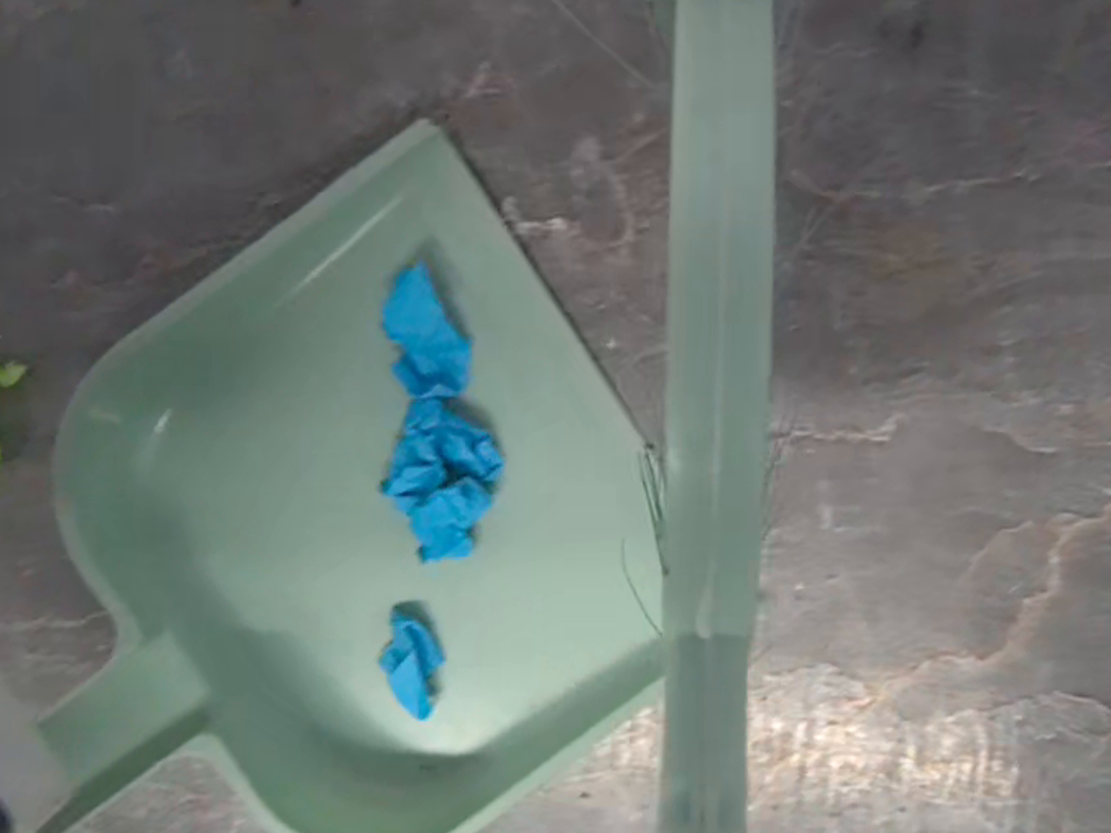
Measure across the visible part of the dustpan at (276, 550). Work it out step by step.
True span ≈ 15.6 cm
Opposite edges: (124, 340), (477, 827)
Span in the image = sqrt((477 - 124)^2 + (827 - 340)^2) = 601 px
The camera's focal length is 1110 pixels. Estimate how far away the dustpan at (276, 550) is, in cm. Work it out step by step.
Depth = focal length * true span / span in the image = 1110 * 15.6 / 601 = 28.8 cm
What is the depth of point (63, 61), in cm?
29.6
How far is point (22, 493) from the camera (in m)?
0.316
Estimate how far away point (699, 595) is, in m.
0.110
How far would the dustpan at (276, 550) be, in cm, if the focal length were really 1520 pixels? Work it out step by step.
Depth = focal length * true span / span in the image = 1520 * 15.6 / 601 = 39.5 cm
